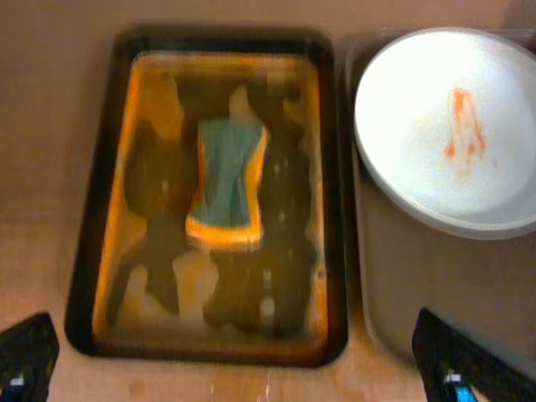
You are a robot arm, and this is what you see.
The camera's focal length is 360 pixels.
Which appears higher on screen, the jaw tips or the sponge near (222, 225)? the sponge near (222, 225)
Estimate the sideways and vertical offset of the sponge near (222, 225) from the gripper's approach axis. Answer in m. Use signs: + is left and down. [0.011, 0.067]
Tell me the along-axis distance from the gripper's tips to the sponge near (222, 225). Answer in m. 0.173
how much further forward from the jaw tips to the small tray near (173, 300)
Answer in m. 0.146
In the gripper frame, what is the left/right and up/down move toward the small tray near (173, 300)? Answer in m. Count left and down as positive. [0.048, 0.118]
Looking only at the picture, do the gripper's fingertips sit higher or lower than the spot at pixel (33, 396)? higher
